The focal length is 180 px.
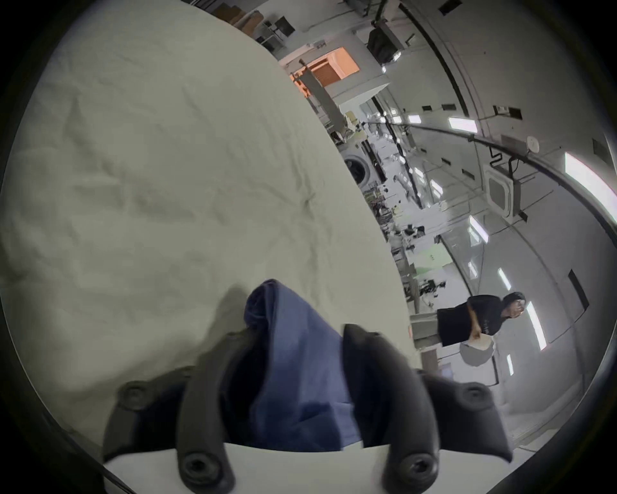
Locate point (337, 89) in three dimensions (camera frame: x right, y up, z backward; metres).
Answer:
(0.993, 5.503, -4.747)

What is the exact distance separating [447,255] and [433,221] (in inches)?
89.93

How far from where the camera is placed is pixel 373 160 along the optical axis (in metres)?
1.909

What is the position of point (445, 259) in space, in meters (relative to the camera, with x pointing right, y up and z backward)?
(4.393, -0.373, -4.784)

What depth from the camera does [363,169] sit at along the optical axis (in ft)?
6.601

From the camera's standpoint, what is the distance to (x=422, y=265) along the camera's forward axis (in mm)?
5168

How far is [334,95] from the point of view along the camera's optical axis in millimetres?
4889

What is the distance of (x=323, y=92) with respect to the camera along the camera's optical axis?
55.55 inches

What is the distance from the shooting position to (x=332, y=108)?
1521 millimetres

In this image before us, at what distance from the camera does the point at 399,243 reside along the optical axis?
5291 millimetres

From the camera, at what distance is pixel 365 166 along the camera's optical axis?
1966mm

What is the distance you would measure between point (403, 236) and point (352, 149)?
4.022 meters

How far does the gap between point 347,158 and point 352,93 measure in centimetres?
526.5

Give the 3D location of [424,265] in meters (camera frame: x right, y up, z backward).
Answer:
(3.744, -0.583, -5.112)

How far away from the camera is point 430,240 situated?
7.080m
